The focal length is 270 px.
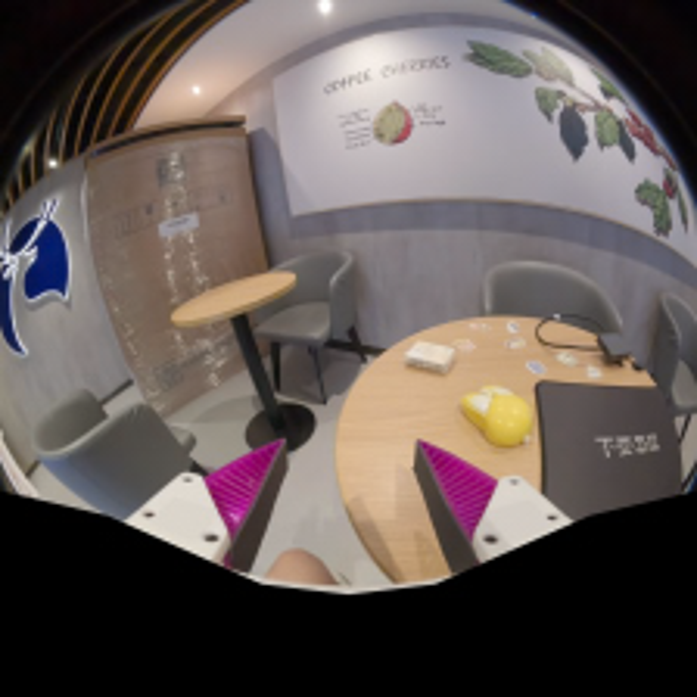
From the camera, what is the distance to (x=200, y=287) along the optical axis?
1577 millimetres

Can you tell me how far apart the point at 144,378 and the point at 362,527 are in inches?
69.95

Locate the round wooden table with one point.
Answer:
(399, 437)

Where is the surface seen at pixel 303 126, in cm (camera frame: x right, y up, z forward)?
(-28.6, 138.9, 125.7)

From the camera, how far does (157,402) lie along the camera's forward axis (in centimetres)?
148.1

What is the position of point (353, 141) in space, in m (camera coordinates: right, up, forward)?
(0.023, 1.153, 1.200)

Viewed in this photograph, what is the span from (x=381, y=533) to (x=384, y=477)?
62 mm

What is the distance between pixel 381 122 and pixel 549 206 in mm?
947

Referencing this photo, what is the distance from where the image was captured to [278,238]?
73.70 inches

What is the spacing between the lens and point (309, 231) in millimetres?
1708

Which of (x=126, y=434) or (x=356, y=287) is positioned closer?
(x=126, y=434)

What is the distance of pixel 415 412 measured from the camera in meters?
0.320

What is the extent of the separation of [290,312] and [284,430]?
767mm

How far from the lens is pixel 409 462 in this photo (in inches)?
10.06

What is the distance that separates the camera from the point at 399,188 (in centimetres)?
124.8

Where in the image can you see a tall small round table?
(238, 303)

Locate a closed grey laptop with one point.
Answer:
(608, 443)

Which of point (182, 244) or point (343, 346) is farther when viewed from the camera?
point (343, 346)

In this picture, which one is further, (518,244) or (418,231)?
(418,231)

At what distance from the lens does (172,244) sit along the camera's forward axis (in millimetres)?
1317
